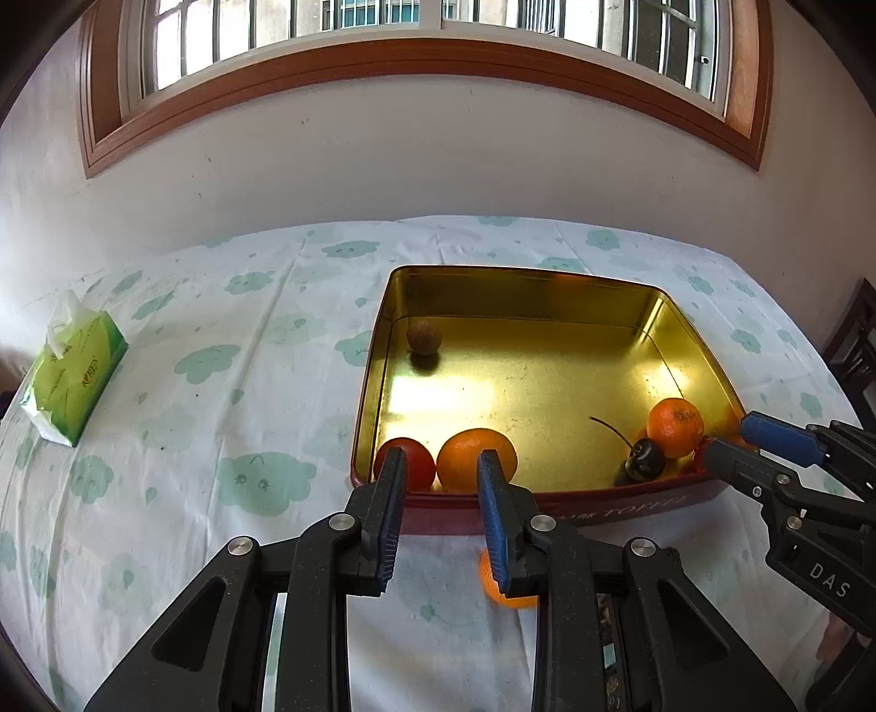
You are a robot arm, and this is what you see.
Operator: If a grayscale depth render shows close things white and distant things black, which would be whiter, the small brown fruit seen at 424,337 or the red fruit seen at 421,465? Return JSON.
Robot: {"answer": "the red fruit"}
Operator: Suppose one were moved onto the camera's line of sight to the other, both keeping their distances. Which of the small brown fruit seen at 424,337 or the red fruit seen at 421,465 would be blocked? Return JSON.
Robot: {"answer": "the small brown fruit"}
